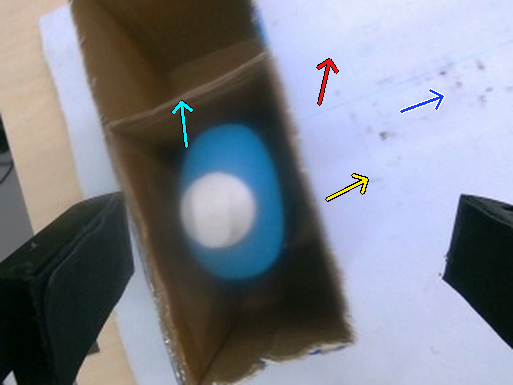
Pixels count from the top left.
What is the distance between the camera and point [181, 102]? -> Approximately 197 mm
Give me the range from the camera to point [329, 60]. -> Approximately 349 mm
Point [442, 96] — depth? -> Approximately 332 mm
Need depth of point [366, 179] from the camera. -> Approximately 339 mm
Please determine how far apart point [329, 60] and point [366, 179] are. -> Approximately 117 mm
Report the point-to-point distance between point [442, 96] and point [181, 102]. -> Approximately 251 mm
